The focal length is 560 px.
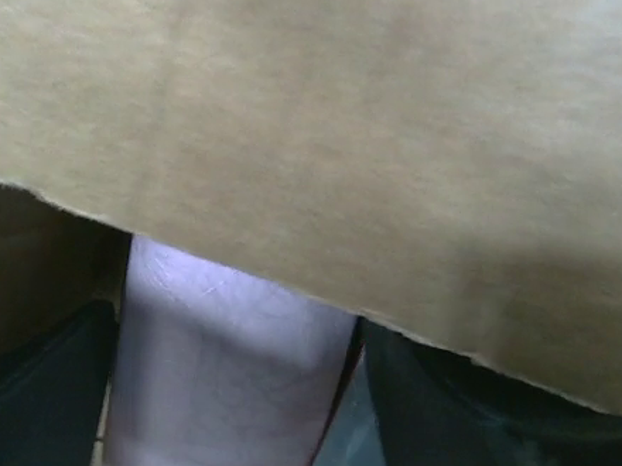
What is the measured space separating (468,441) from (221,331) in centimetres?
5.8

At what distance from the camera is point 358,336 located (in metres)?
0.14

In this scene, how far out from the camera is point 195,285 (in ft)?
0.36

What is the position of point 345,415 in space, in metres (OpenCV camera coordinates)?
(0.008, 0.045, 0.138)

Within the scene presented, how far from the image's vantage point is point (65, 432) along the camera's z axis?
4.00 inches

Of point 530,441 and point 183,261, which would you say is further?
point 183,261

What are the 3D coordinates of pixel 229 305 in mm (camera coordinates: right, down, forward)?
(-17, 15, 112)

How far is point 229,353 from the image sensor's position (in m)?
0.12

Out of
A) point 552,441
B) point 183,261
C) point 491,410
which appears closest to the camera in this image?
point 552,441

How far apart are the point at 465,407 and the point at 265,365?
2.05 inches

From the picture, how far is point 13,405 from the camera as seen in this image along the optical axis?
0.08 metres

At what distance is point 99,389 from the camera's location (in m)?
0.12

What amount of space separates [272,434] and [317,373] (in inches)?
0.70

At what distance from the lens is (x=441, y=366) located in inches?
3.88

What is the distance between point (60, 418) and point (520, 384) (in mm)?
81

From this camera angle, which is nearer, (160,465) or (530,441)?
(530,441)

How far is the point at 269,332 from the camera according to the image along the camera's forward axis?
0.384 feet

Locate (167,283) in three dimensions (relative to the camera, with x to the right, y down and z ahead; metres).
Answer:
(-0.030, 0.010, 0.112)

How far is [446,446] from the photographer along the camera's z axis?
0.08m

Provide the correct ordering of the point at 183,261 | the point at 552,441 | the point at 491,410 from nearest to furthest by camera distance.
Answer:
the point at 552,441
the point at 491,410
the point at 183,261

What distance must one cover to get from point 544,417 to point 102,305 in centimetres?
10.2

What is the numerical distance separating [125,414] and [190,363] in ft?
0.09

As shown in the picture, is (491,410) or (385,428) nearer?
(491,410)
